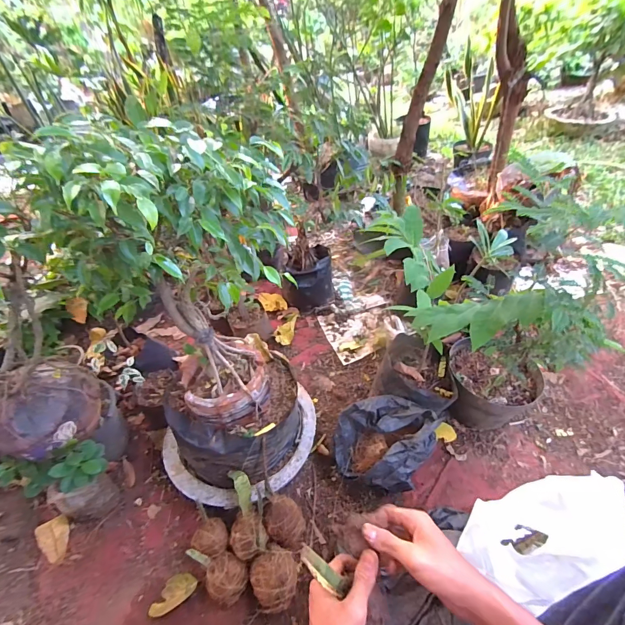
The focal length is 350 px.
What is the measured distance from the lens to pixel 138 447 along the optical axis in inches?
36.26

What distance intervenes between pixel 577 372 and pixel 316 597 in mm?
933

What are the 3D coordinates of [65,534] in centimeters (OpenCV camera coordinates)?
(-56.6, 50.9, 78.0)

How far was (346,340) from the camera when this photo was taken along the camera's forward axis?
44.39 inches

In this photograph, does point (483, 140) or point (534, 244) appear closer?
point (534, 244)

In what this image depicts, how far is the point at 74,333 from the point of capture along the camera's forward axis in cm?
126.4

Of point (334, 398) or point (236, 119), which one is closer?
point (334, 398)

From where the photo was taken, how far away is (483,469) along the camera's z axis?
2.646 ft

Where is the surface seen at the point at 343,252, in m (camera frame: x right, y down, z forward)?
(0.131, -0.255, 1.496)

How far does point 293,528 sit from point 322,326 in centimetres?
61.4

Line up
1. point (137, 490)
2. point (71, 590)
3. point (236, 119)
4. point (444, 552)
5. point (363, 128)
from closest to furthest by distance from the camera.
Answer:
point (444, 552) → point (71, 590) → point (137, 490) → point (236, 119) → point (363, 128)

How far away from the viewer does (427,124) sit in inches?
81.70

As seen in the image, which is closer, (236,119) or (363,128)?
(236,119)

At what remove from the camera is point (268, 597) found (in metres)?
0.636

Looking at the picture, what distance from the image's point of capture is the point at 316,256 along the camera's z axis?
1.223m

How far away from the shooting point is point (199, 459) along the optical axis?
2.366ft

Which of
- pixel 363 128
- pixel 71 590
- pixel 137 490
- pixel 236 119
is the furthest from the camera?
pixel 363 128

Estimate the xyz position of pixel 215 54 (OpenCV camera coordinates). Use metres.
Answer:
(-0.309, -0.818, 1.114)

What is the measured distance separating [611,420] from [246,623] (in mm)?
963

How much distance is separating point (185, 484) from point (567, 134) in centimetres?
254.2

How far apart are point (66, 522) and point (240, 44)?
5.131 feet

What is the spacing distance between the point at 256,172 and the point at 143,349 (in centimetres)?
71.1

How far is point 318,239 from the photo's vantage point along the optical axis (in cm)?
163.3
